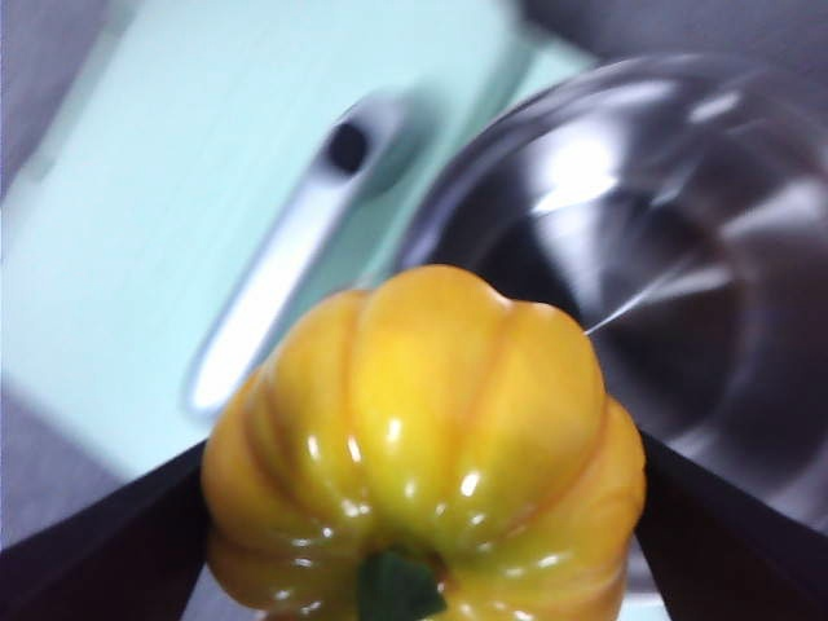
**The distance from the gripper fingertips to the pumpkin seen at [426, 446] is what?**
43 mm

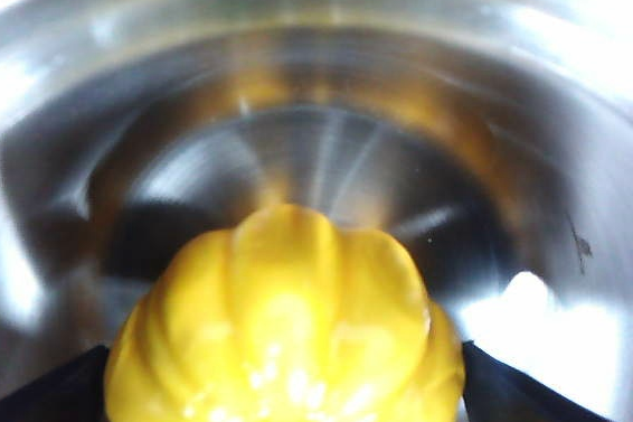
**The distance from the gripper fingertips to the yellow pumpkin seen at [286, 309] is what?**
40 mm

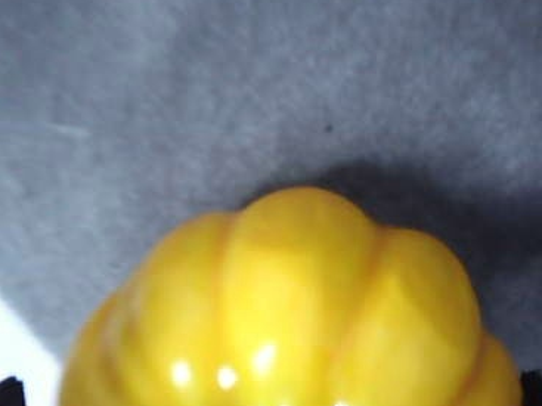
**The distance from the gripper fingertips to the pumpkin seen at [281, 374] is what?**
31 mm

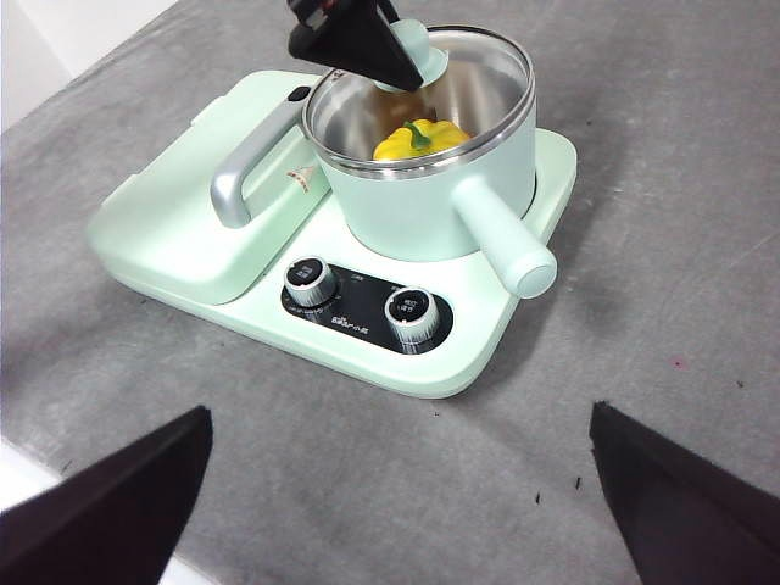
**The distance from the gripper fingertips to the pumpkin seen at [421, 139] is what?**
303 mm

